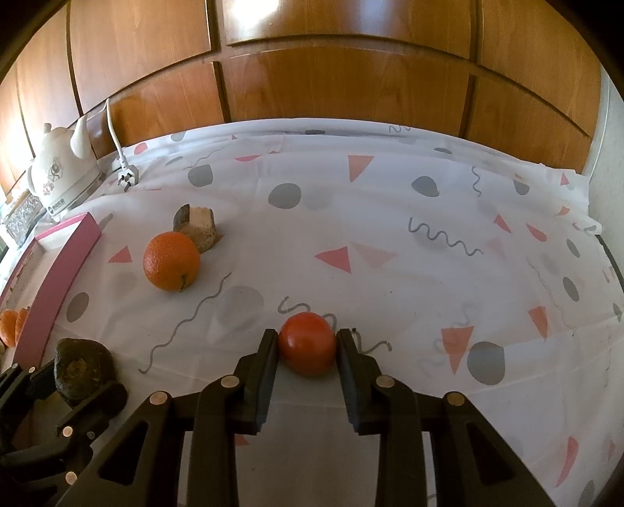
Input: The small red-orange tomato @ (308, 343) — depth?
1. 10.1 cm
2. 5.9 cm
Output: 1
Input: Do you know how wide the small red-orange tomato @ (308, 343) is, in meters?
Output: 0.026 m.
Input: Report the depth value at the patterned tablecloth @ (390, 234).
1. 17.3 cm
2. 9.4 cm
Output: 1
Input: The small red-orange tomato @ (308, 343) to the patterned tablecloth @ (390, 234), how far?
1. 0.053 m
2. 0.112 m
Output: 2
